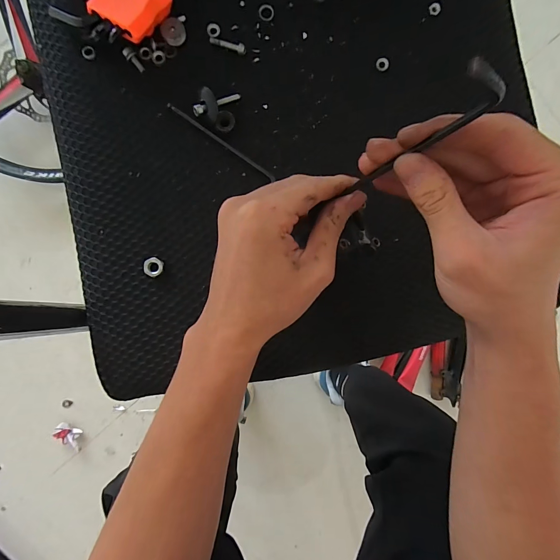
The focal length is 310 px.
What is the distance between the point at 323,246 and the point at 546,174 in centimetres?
11.1

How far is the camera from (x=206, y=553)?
209 millimetres

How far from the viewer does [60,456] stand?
2.400 feet

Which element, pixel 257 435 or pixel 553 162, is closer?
pixel 553 162

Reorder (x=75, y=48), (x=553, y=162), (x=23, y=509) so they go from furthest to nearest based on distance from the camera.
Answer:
(x=23, y=509) → (x=75, y=48) → (x=553, y=162)

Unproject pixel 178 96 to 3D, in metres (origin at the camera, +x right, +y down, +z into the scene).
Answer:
(-0.093, -0.168, 0.284)

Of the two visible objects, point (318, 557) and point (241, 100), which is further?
point (318, 557)

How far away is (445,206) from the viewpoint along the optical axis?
156mm

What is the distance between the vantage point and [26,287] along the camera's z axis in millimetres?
707

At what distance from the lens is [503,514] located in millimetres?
191

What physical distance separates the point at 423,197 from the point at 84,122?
29.2 centimetres

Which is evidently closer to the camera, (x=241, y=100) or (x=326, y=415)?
(x=241, y=100)

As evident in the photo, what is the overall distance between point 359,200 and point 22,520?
106.1 cm

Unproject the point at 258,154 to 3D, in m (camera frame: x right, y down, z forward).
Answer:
(-0.020, -0.119, 0.295)

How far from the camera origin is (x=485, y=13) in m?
0.304

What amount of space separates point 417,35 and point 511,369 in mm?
308

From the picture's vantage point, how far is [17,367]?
725 millimetres

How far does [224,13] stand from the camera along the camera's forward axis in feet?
0.941

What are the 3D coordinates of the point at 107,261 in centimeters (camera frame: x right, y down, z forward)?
(-15.7, -1.7, 28.3)

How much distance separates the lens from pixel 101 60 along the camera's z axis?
0.276m

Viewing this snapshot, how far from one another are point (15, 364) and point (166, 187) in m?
0.731

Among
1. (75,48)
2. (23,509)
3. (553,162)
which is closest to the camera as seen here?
(553,162)

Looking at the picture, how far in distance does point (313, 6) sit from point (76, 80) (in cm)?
22.8
